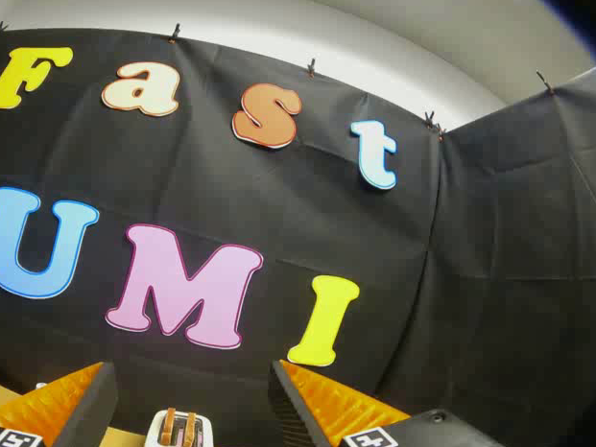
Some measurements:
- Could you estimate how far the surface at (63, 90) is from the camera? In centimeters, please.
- About 68.5 centimeters
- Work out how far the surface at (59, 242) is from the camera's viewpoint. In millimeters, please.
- About 616 millimeters
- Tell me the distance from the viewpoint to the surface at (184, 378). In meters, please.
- About 0.685 meters
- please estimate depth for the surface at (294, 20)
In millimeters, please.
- About 1156 millimeters
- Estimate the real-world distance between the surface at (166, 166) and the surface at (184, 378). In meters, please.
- About 0.657 meters
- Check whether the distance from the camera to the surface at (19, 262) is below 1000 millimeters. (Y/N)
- Y
